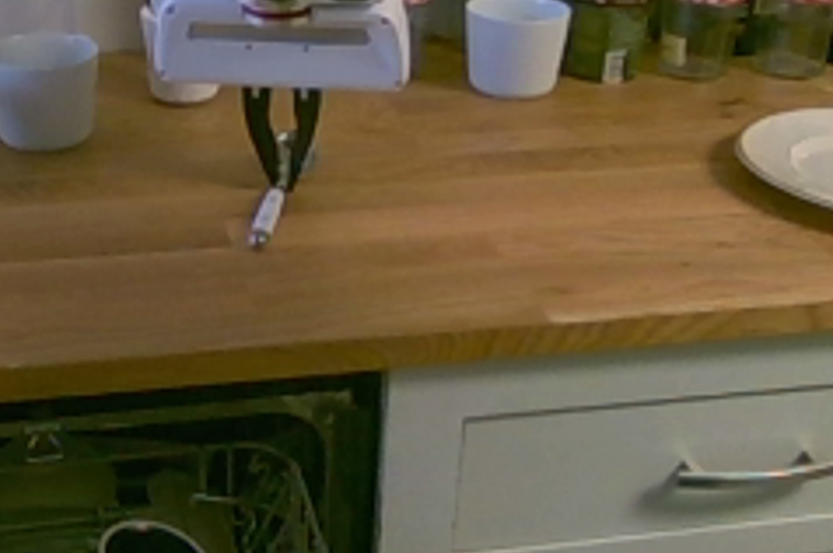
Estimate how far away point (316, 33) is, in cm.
106.7
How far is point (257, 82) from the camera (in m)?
1.099
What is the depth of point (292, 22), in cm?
105.4
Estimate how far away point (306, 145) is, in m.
1.127
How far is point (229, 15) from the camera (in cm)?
107.3
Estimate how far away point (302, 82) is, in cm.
108.9
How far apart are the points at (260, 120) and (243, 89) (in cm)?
3.0
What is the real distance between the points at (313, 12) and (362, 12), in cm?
3.9
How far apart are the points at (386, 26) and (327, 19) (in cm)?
4.5
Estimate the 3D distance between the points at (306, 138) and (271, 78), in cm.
6.1
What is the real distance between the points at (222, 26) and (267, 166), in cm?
12.9
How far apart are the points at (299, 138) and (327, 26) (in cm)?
10.4
